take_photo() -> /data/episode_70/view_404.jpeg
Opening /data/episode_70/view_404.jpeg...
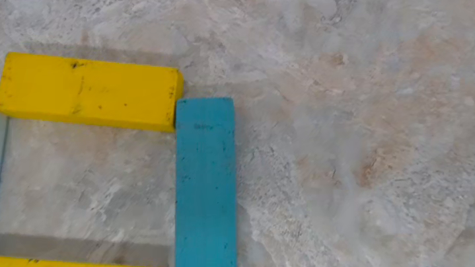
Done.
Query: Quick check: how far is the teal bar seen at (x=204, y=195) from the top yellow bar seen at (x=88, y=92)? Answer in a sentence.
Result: The teal bar seen at (x=204, y=195) and the top yellow bar seen at (x=88, y=92) are 7.8 centimetres apart.
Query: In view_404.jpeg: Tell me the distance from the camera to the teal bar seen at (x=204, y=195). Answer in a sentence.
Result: In camera coordinates, the teal bar seen at (x=204, y=195) has a depth of 22.1 centimetres.
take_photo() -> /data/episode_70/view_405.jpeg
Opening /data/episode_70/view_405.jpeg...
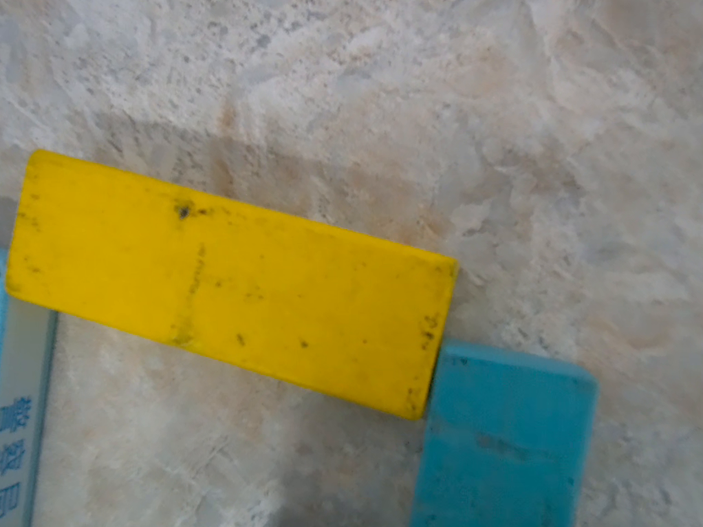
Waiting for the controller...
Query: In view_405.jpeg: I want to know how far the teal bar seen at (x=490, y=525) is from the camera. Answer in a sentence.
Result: The camera depth at the teal bar seen at (x=490, y=525) is 8.6 centimetres.
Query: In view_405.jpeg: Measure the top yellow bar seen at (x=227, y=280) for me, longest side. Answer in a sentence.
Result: Tip to tip, the top yellow bar seen at (x=227, y=280) measures about 9.1 centimetres.
